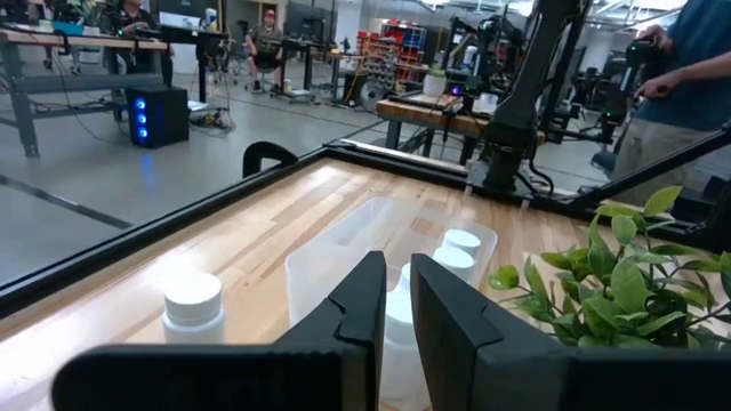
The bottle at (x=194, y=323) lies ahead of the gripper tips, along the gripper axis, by 105 mm.
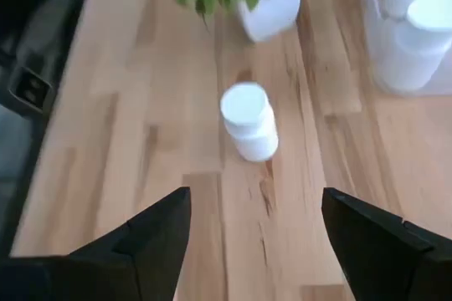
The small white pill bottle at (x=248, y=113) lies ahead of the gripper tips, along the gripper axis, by 101 mm.
